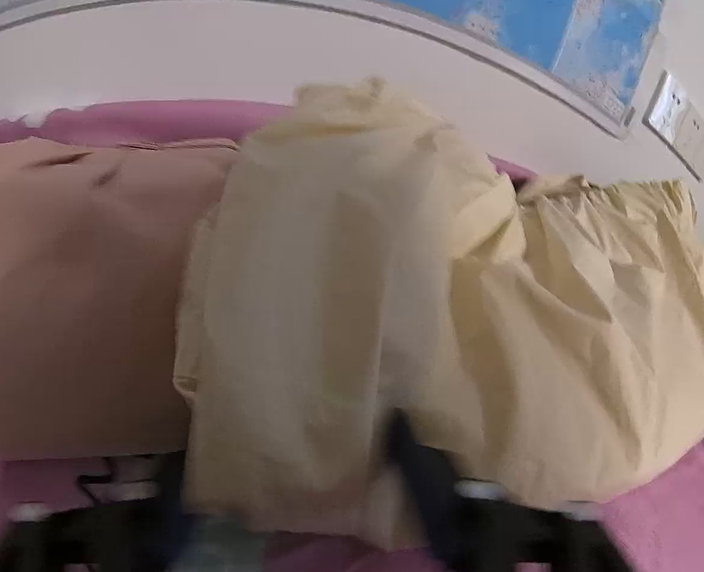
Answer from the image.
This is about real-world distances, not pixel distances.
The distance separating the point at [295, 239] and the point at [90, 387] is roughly 8 centimetres.
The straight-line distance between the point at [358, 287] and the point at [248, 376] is 4 centimetres.
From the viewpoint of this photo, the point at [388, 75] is 28 centimetres away.
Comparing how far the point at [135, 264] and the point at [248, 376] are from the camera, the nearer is the point at [248, 376].
